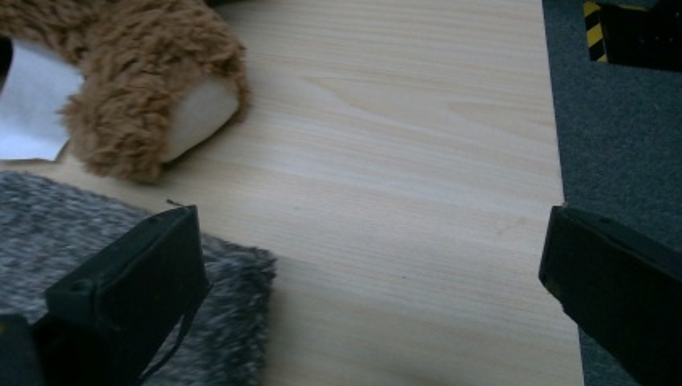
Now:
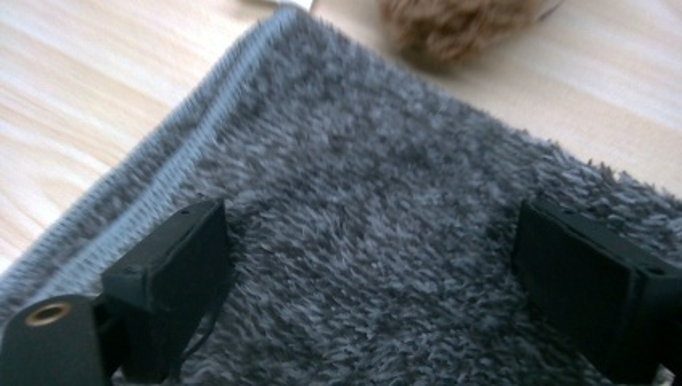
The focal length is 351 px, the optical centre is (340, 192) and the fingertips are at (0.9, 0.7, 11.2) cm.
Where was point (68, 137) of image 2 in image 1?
out of view
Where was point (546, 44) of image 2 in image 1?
[245, 141]
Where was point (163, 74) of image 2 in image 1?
out of view
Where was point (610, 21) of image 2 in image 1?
[292, 114]
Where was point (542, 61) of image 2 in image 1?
[241, 155]
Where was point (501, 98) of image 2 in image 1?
[200, 190]
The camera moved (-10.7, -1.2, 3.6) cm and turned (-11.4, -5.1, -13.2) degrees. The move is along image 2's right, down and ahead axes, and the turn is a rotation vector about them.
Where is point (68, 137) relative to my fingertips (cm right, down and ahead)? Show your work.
Match in image 1: out of view, so can't triangulate
Estimated depth ≈ 12.5 cm
Right of the camera = (x − centre x) × depth ÷ focal length = (68 − 340) × 12.5 ÷ 351 = -9.7 cm
Down from the camera = (y − centre y) × depth ÷ focal length = (137 − 192) × 12.5 ÷ 351 = -2.0 cm
Offset = (right, down, depth) − fingertips = (-9.7, -2.0, 12.5) − (0.9, 0.7, 11.2) = (-10.6, -2.7, 1.3) cm
Is that point where the fingertips would close? no
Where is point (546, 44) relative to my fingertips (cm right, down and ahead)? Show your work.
Match in image 1: (245, 141)
Lens distortion: small
Without the rotation = (245, 141) rotated by (11.4, 5.1, 13.2) degrees = (296, 51)
Shift in x = 296 − 546 = -250 px
Pixels from centre = 296 − 340 = -44 px
Depth = (focal length × move right − pixels from centre × move ahead) ÷ shift = (351 × (-10.7) − (-44) × 3.6) ÷ (-250) = (-3755.7 − (-158.4)) ÷ (-250) = -3597.3 ÷ (-250) = 14.4 cm
Right of the camera = (x − centre x) × depth ÷ focal length = (546 − 340) × 14.4 ÷ 351 = 8.5 cm
Down from the camera = (y − centre y) × depth ÷ focal length = (44 − 192) × 14.4 ÷ 351 = -6.1 cm
Offset = (right, down, depth) − fingertips = (8.5, -6.1, 14.4) − (0.9, 0.7, 11.2) = (7.6, -6.8, 3.2) cm
Is that point where the fingertips would close? no
